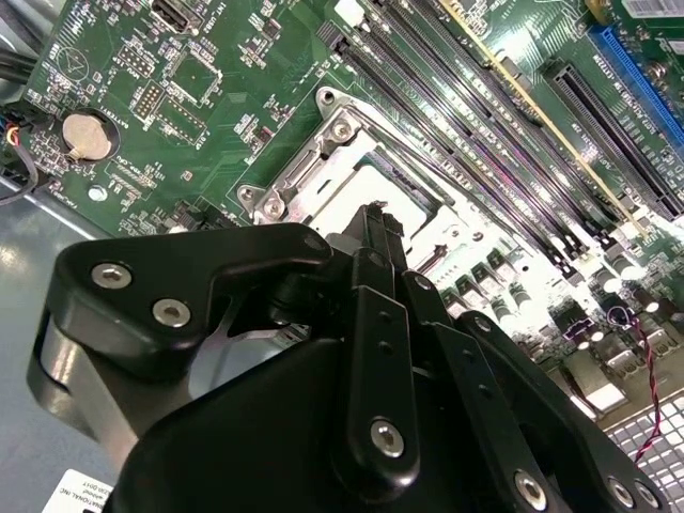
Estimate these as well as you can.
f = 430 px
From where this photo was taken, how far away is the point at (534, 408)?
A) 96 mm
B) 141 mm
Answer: A
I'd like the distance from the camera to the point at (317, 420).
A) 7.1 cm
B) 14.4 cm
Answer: A
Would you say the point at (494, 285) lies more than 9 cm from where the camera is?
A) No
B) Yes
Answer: B
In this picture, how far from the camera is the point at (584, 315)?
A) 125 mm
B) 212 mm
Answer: B
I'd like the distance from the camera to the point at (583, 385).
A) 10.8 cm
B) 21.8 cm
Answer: B
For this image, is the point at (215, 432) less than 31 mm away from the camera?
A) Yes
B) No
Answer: B
